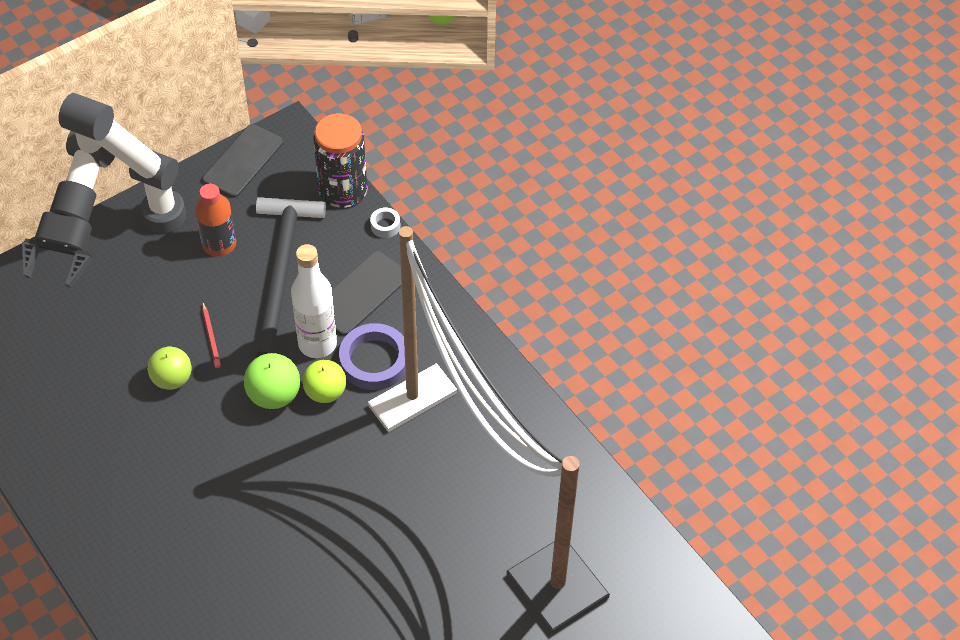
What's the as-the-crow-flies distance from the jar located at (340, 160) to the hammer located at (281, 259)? 0.18 m
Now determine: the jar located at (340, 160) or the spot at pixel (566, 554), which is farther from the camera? The jar located at (340, 160)
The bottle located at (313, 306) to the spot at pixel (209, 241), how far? 0.29 m
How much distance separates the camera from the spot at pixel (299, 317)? 2.56 m
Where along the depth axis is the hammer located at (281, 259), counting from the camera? 2.72 m
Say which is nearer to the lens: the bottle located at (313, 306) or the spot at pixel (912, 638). The bottle located at (313, 306)
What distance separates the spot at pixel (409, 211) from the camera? 3.63 m
